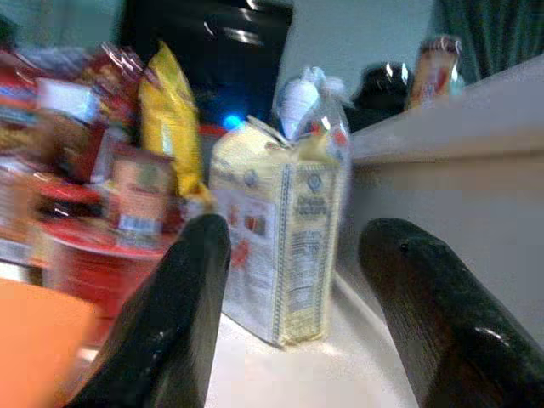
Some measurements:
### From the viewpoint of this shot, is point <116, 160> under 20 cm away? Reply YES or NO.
NO.

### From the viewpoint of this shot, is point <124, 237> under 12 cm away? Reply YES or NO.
NO.

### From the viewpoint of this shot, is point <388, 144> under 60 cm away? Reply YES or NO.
YES.

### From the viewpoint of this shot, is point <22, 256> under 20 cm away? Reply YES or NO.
NO.

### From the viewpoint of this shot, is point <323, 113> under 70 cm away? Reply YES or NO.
YES.

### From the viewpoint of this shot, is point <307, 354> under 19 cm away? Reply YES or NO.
NO.

